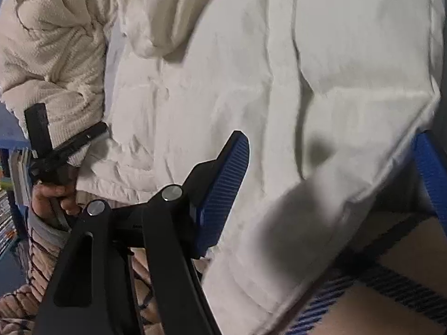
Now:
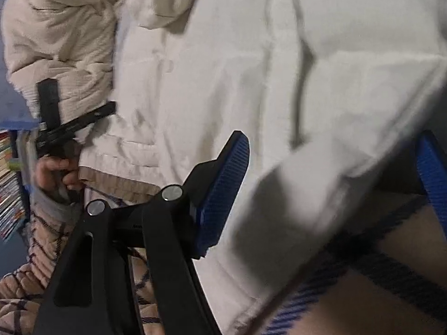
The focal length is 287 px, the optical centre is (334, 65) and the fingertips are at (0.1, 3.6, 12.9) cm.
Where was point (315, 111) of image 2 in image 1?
[316, 144]
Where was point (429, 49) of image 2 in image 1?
[419, 87]
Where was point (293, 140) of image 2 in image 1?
[296, 170]
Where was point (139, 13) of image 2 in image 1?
[136, 42]
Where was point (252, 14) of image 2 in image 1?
[251, 49]
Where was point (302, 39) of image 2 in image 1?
[301, 75]
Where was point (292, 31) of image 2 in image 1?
[291, 68]
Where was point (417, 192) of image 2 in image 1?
[413, 211]
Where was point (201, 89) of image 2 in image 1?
[200, 118]
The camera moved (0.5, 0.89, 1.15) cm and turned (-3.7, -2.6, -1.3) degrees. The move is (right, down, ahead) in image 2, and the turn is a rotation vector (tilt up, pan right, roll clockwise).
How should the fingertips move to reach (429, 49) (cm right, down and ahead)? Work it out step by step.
Match in image 1: (419, 87)
Lens distortion: small
Without the rotation = (419, 87) rotated by (3.7, 2.6, 1.3) degrees = (433, 71)
Parallax in y = 71 - 49 = 22 px
Pixels from centre = 71 - 65 = 6 px
Depth = (focal length × move down - pixels from centre × move ahead) / parallax = (287 × 0.89 - 6 × 1.15) / 22 = (255.43 - 6.9) / 22 = 248.53 / 22 = 11.3 cm
Right of the camera ≈ 3.9 cm
Down from the camera ≈ -0.6 cm
From the fingertips = (right, down, depth) - fingertips = (3.9, -0.6, 11.3) - (0.1, 3.6, 12.9) = (3.8, -4.2, -1.6) cm
Between the fingers? no
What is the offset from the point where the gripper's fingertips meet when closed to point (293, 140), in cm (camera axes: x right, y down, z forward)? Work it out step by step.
Match in image 1: (296, 170)
Lens distortion: too large to triangulate
Depth ≈ 14.5 cm
Right of the camera = (x - centre x) × depth / focal length = (293 - 334) × 14.5 / 287 = -2.1 cm
Down from the camera = (y - centre y) × depth / focal length = (140 - 65) × 14.5 / 287 = 3.8 cm
From the fingertips = (right, down, depth) - fingertips = (-2.1, 3.8, 14.5) - (0.1, 3.6, 12.9) = (-2.2, 0.2, 1.6) cm
Between the fingers? maybe
